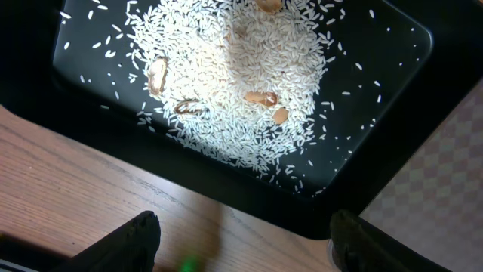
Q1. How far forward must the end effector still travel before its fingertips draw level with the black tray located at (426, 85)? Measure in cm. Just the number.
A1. 10.5

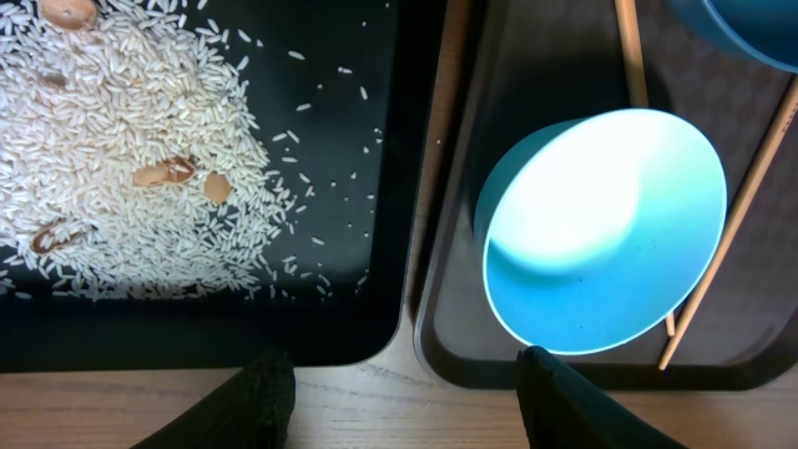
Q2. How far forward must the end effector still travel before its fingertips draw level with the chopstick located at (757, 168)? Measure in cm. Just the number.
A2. 15.7

